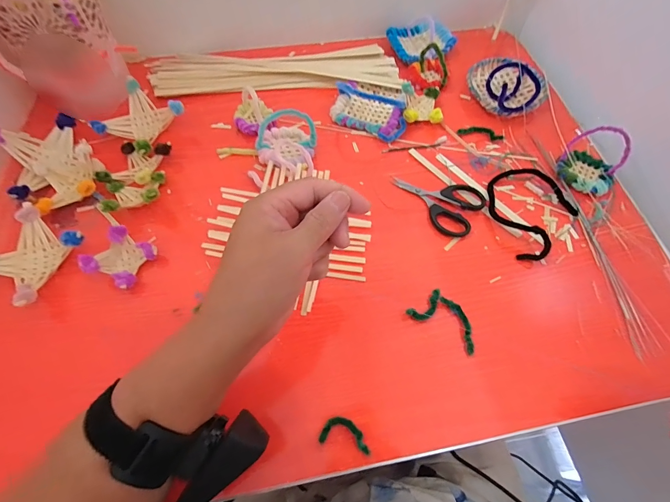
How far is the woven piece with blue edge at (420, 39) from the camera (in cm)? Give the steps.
Edge pixels: (393, 49), (451, 31)
Real size across the view ~ 9.6 cm
Size in pixels = sqrt((451 - 393)**2 + (49 - 31)**2) = 61 px
Focal length ~ 330 px
Depth = focal length * real size / size in pixels = 330 * 9.6 / 61 = 51.9 cm
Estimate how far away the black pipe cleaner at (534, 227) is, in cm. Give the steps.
Edge pixels: (490, 179), (548, 253)
Real size across the view ~ 10.9 cm
Size in pixels = sqrt((548 - 490)**2 + (253 - 179)**2) = 94 px
Depth = focal length * real size / size in pixels = 330 * 10.9 / 94 = 38.3 cm
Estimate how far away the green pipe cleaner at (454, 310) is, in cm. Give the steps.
Edge pixels: (407, 308), (474, 351)
Real size across the view ~ 8.1 cm
Size in pixels = sqrt((474 - 407)**2 + (351 - 308)**2) = 80 px
Depth = focal length * real size / size in pixels = 330 * 8.1 / 80 = 33.4 cm
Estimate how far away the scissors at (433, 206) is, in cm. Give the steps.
Edge pixels: (395, 185), (481, 193)
Real size across the view ~ 10.3 cm
Size in pixels = sqrt((481 - 395)**2 + (193 - 185)**2) = 86 px
Depth = focal length * real size / size in pixels = 330 * 10.3 / 86 = 39.5 cm
